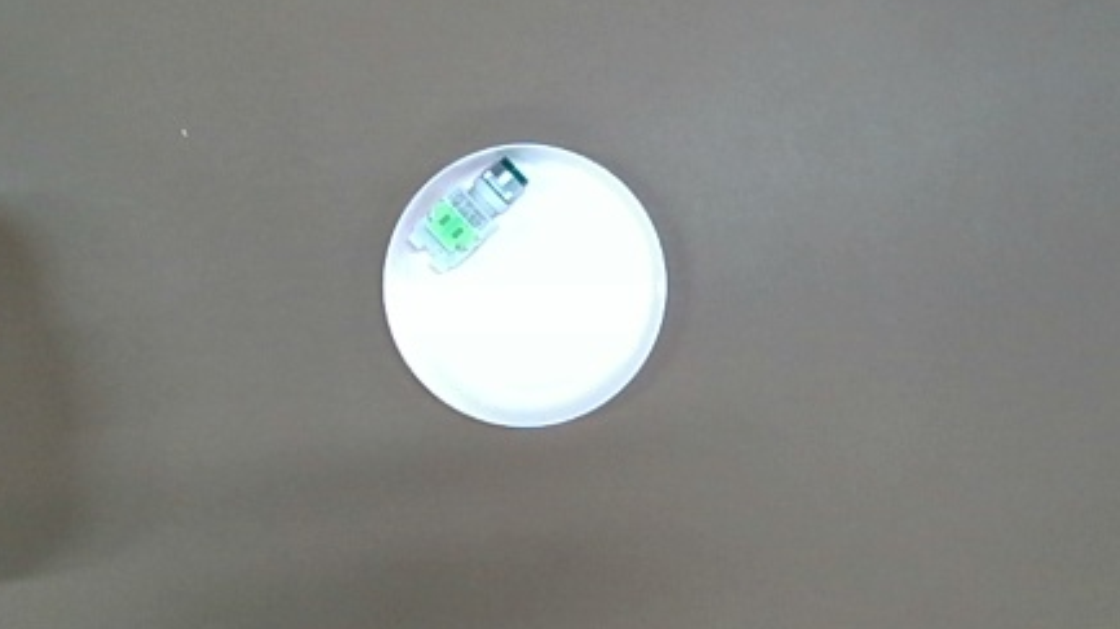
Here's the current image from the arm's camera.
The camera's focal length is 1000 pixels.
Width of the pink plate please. 7.3 inches.
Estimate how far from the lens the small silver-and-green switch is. 25.3 inches.
